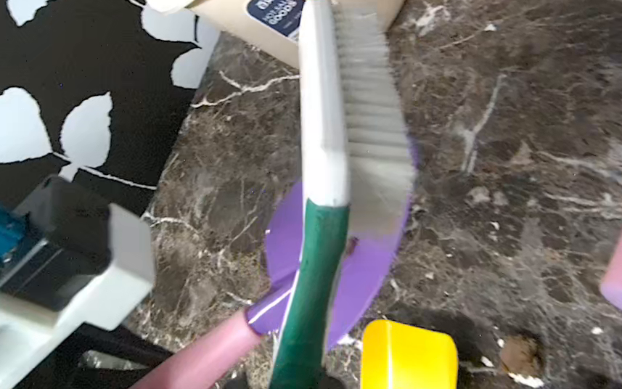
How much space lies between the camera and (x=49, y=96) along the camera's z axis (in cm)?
64.4

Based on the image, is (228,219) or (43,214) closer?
(43,214)

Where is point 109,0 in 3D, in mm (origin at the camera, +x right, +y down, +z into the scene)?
(-295, -264, 662)

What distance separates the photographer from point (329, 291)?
0.111 meters

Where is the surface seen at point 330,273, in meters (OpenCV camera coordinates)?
(0.004, 0.015, 0.112)

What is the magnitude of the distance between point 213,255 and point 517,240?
0.330 metres

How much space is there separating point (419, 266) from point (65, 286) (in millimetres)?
242

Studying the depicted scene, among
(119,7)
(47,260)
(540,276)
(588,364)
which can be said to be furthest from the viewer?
(119,7)

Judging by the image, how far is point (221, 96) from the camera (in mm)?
643

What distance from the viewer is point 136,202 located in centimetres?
75.4

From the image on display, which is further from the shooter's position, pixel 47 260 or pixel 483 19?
pixel 483 19

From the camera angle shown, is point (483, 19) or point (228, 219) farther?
point (228, 219)

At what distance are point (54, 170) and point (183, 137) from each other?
0.186 m

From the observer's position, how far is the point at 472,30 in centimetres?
37.3

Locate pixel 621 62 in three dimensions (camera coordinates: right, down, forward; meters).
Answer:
(0.180, -0.073, 0.290)

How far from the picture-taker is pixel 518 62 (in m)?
0.337

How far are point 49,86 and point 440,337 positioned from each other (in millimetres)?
593

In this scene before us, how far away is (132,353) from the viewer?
0.251 meters

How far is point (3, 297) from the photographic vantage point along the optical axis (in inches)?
6.37

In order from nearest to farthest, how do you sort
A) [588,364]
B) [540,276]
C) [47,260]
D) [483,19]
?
[47,260] → [588,364] → [540,276] → [483,19]

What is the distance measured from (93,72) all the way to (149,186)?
0.610ft

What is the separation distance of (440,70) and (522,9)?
0.232ft

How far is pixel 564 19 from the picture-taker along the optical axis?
12.63 inches
